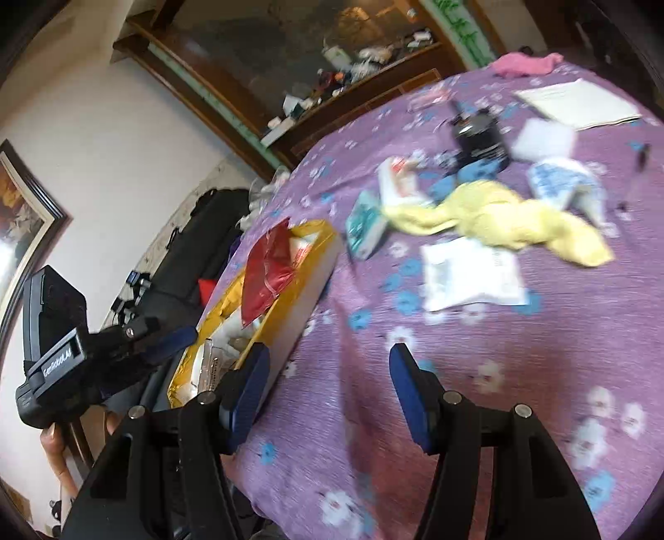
the dark cabinet at <373, 99> vs the red packet at <268, 269> farther	dark cabinet
range to the white packet at <473, 274> (inches)	7.1
the gold-rimmed white box at <307, 286> distance to camera (inches)	10.7
viewer distance to the teal packet at <365, 224> (inches)	10.5
the white packet at <473, 274> distance from the black sofa at <199, 249> (inches)	56.0
distance from the gold-rimmed white box at <307, 286> to the dark cabinet at <373, 99> (inches)	46.0
